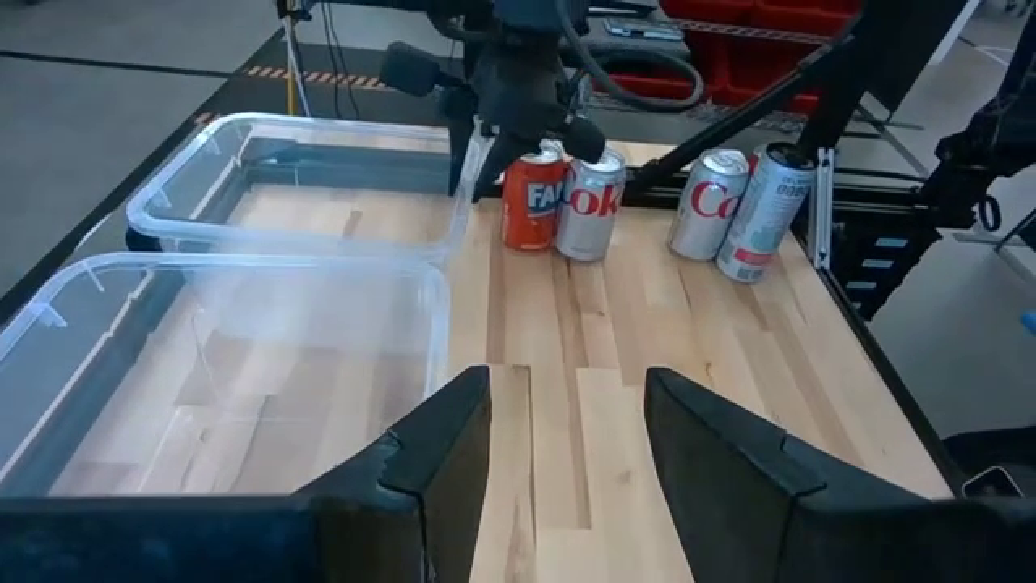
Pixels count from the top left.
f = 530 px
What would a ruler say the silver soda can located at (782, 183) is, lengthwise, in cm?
15.6 cm.

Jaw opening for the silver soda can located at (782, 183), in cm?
5.4 cm.

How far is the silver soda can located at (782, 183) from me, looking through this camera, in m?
0.534 m.

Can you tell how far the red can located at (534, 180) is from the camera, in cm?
55.1 cm.

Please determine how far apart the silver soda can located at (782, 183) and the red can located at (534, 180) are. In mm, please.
254 mm.

